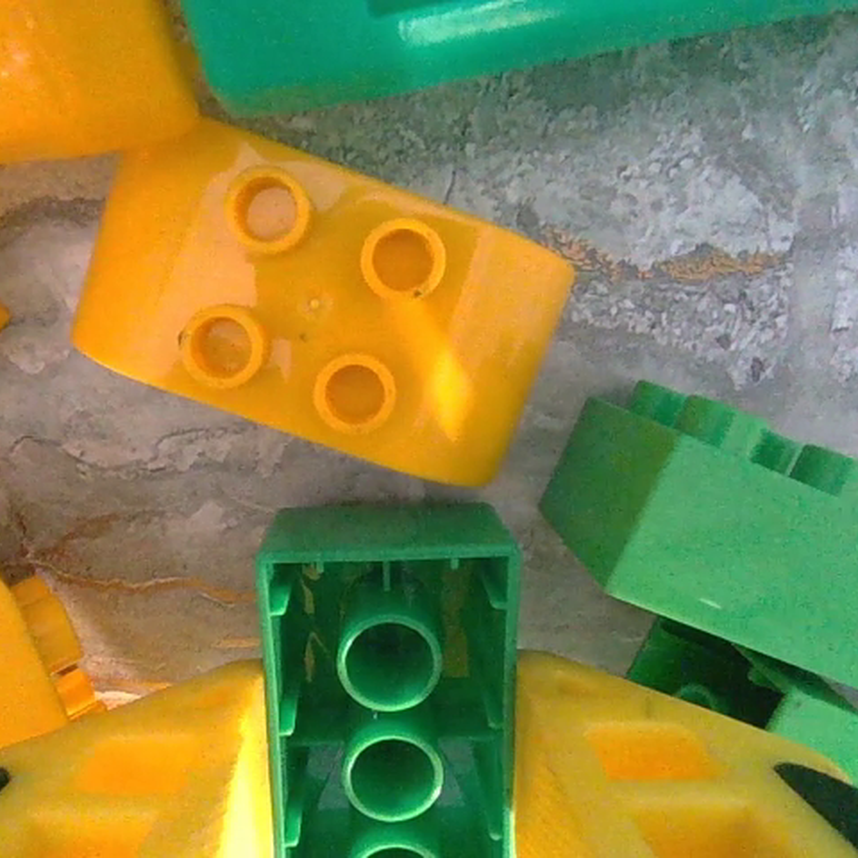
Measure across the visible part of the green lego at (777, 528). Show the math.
Actual size ≈ 2.5 cm
Endpoints: (734, 642), (810, 445)
Size in the image = √((810 - 734)² + (642 - 445)²) = 211 px
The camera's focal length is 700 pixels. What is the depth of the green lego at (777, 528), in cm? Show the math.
Distance from the camera = focal length × actual size / size in the image = 700 × 2.5 / 211 = 8.3 cm
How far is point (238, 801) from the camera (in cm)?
6.5
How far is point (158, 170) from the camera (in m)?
0.081
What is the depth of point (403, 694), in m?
0.088
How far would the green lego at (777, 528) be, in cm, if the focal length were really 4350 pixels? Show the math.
Distance from the camera = focal length × actual size / size in the image = 4350 × 2.5 / 211 = 51.5 cm
